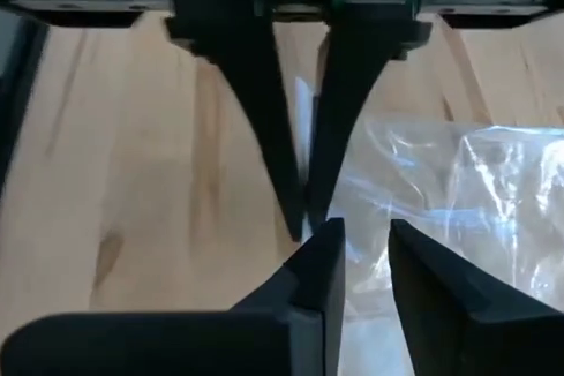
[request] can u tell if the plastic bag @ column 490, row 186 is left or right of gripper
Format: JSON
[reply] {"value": "right"}
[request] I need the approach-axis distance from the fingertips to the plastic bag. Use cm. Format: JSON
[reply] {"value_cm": 9.3}
